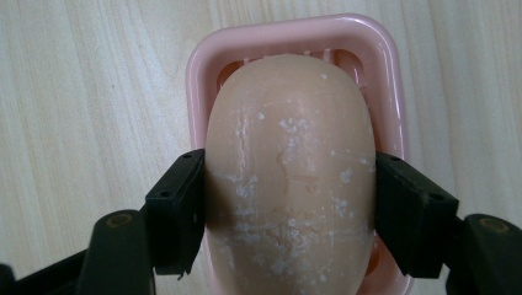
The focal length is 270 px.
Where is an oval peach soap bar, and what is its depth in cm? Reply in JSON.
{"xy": [291, 156], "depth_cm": 7.1}
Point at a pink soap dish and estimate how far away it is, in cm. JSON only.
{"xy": [345, 39], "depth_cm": 9.9}
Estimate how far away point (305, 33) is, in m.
0.099
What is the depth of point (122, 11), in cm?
13.8
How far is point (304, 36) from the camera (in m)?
0.099
